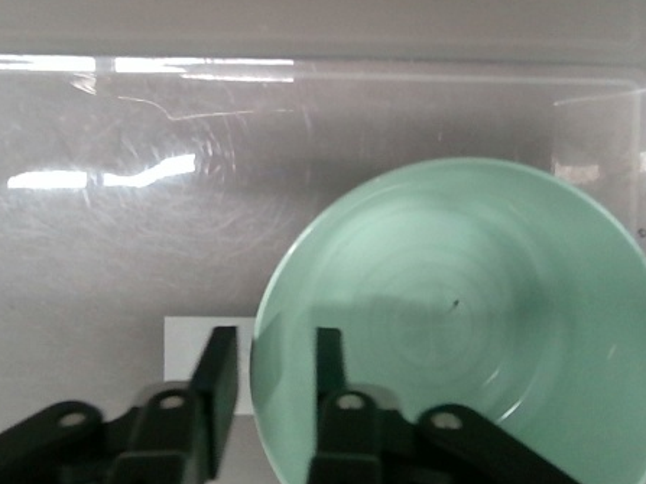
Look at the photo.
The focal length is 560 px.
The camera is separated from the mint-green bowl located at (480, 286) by 20.0 cm.
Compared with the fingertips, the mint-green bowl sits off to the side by 7.1 cm right.
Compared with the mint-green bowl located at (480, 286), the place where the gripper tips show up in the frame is lower.
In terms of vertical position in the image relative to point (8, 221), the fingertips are further down.
